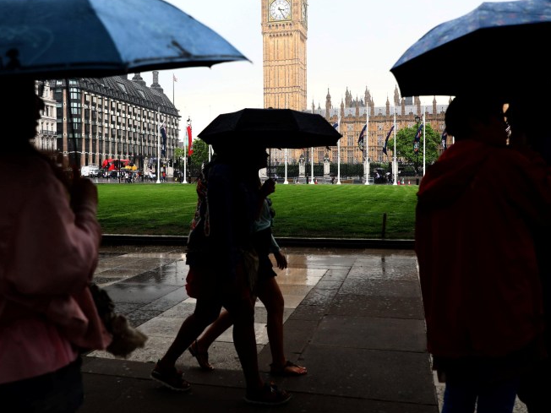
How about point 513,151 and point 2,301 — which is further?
point 513,151

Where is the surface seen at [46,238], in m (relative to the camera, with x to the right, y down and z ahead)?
(-0.64, 0.09, 1.62)

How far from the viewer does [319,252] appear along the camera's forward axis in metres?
10.8

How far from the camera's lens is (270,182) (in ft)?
13.0

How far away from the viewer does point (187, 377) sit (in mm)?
4258

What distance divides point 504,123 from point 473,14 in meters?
0.58

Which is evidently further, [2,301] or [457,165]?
[457,165]

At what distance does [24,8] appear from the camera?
173 centimetres

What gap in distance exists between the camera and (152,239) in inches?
473

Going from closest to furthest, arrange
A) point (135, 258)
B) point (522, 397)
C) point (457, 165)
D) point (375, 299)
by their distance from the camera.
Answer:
point (457, 165) < point (522, 397) < point (375, 299) < point (135, 258)

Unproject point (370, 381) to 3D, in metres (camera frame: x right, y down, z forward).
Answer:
(0.67, 1.23, 4.17)

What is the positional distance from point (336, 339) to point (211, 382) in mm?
1461

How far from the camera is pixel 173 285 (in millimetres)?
7662

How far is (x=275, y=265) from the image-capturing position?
875cm

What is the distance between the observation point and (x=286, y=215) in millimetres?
17602

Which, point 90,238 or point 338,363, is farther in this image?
point 338,363

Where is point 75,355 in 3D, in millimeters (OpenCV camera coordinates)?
(-621, 462, 1821)

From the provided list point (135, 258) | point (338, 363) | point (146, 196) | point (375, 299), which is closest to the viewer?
point (338, 363)

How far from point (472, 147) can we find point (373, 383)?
241cm

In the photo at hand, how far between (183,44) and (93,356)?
3448 mm

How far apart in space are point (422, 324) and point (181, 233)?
26.8 feet

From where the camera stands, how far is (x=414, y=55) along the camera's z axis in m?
2.62

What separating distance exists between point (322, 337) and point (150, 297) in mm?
2554
